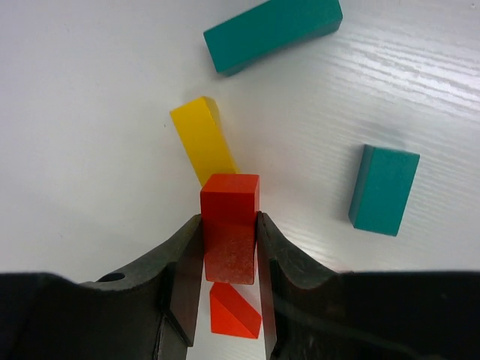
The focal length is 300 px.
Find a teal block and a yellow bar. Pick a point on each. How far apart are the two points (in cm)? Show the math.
Teal block: pixel (387, 170), depth ≈ 16.6 cm
Yellow bar: pixel (196, 119), depth ≈ 18.2 cm
Offset across the image ≈ 11.5 cm
Depth offset = 18.2 - 16.6 = 1.6 cm
Distance = sqrt(offset across the image^2 + depth offset^2) = sqrt(11.5^2 + 1.6^2) = 11.6 cm
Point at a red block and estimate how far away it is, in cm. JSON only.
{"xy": [229, 195], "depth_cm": 13.8}
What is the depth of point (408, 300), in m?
0.032
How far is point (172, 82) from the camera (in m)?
0.204
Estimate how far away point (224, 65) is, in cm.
17.3
